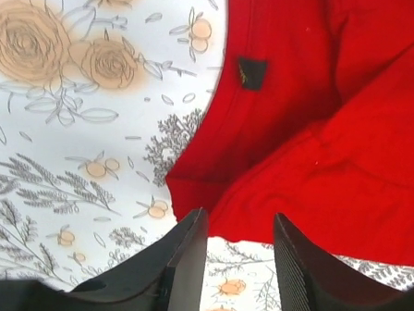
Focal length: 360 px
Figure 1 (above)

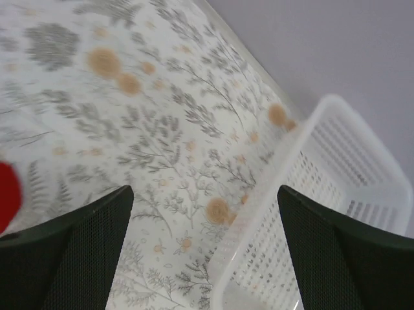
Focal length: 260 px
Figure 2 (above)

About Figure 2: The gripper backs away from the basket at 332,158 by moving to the left.
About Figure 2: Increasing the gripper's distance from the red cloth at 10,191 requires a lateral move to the right.
